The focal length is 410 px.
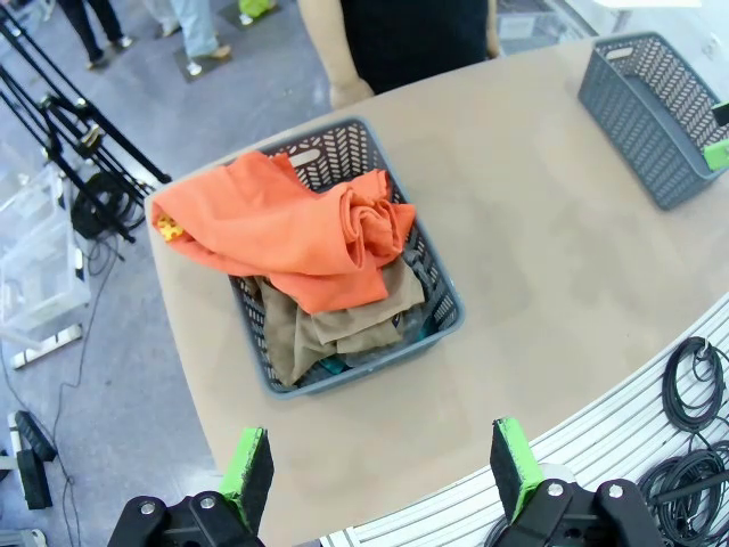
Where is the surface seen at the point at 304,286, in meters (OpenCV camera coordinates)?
(-0.063, -0.005, 0.395)

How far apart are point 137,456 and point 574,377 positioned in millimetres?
1518

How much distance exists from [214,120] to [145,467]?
1.55 meters

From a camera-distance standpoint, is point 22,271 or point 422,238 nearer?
point 422,238

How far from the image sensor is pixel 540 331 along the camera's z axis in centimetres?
53.5

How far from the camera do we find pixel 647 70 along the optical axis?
62.5 centimetres

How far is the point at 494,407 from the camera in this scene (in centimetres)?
51.0

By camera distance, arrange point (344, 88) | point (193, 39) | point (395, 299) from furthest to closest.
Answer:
1. point (193, 39)
2. point (344, 88)
3. point (395, 299)

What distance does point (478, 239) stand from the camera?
22.69 inches

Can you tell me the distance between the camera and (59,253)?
1.52 meters

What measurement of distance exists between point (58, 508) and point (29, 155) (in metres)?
2.03

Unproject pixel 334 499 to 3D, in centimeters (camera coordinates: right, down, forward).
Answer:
(-4.6, 26.8, 48.4)

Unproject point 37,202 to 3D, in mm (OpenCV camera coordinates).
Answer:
(-1720, -462, 1594)

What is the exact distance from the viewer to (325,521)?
0.47 m

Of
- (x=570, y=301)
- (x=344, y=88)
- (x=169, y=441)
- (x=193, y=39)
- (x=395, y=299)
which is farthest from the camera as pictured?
(x=193, y=39)

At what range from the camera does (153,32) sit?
6.700 feet

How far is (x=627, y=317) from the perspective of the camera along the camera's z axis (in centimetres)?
53.2

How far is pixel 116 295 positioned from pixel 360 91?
134.6 centimetres

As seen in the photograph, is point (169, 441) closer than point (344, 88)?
No

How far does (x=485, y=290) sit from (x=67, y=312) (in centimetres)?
179.1

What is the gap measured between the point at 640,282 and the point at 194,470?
1462mm

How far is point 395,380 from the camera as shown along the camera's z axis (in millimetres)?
526
